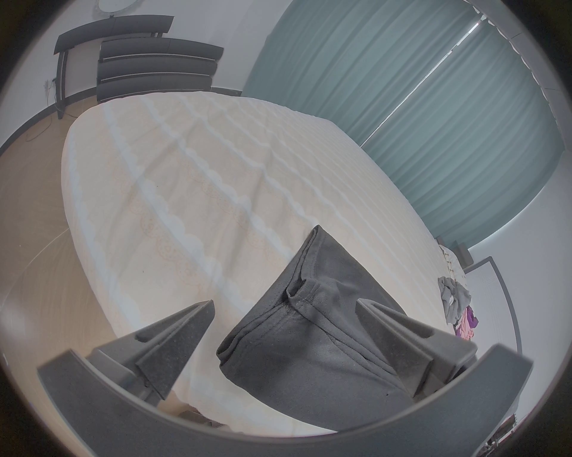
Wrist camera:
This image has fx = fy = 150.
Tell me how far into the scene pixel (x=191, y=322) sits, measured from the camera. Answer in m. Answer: Around 0.066 meters.
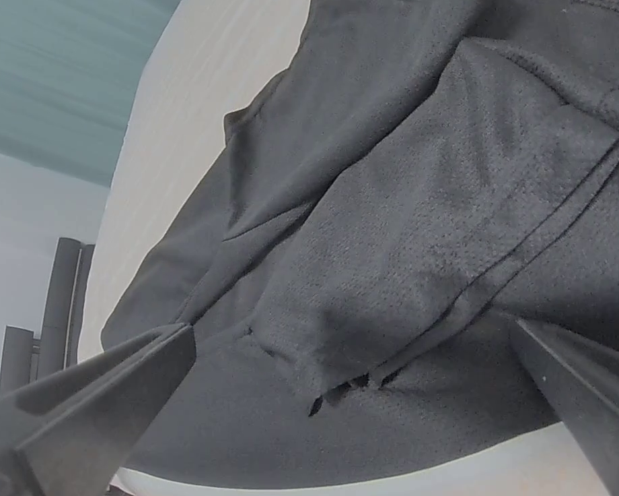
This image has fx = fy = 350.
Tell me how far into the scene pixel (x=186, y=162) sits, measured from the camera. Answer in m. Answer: Around 0.375 meters.
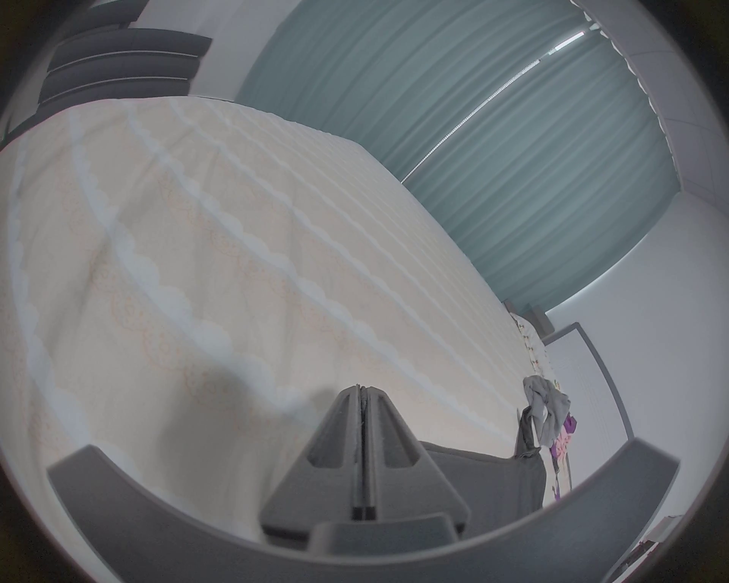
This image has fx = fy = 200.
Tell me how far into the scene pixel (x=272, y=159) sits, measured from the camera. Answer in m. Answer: Around 0.233 meters.
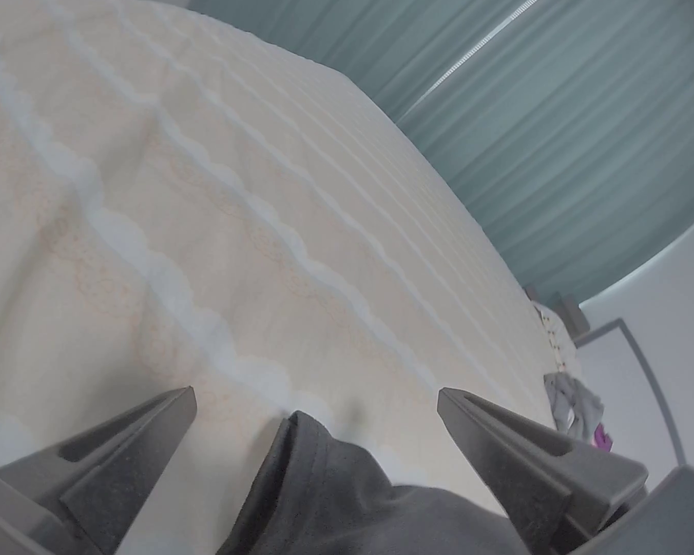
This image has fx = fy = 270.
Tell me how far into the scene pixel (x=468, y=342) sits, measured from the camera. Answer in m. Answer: Around 0.296 meters.
